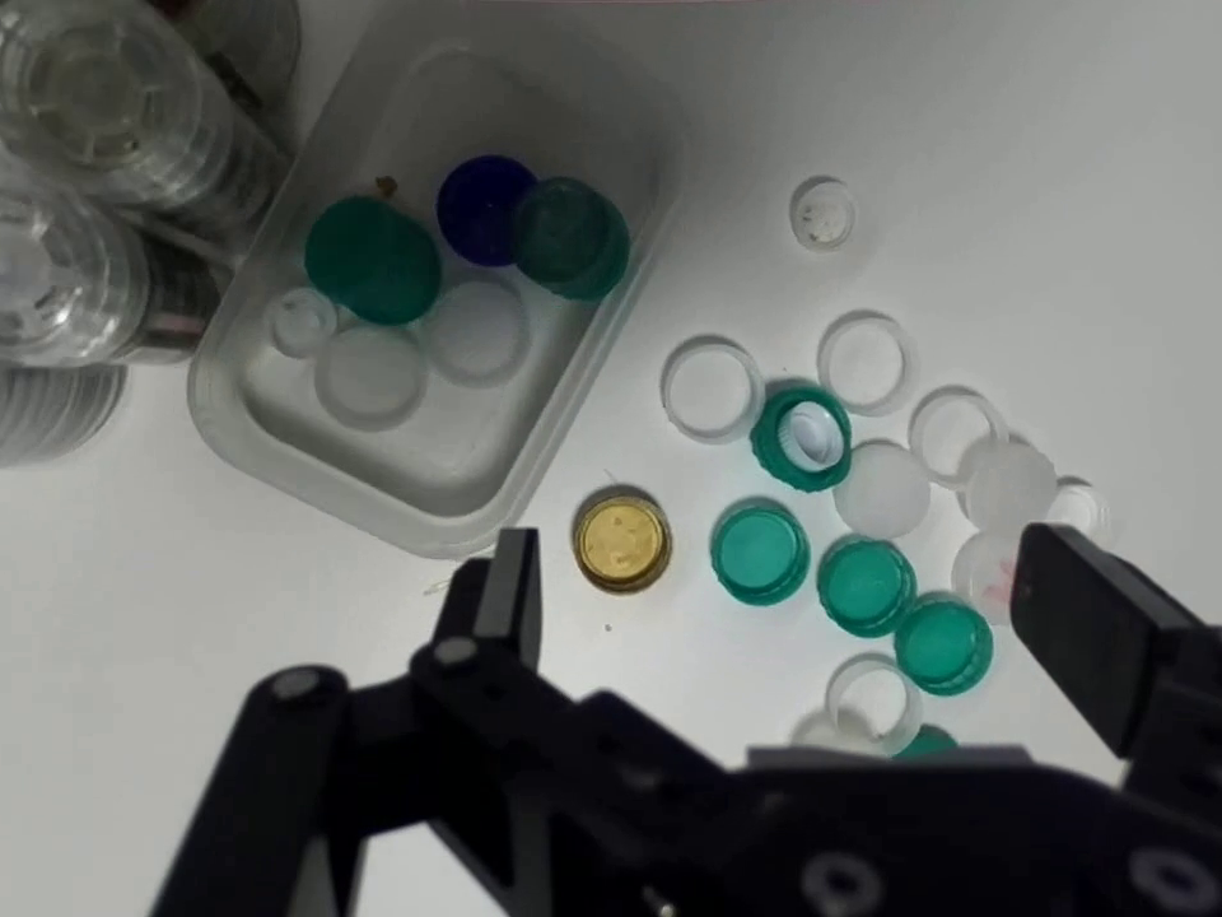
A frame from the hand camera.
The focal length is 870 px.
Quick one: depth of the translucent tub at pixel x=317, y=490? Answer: 33.3 centimetres.
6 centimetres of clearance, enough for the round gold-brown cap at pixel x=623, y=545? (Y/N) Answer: Y.
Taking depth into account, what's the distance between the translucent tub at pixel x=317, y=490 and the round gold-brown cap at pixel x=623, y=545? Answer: 12.1 centimetres.
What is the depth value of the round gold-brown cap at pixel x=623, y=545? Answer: 35.2 centimetres.
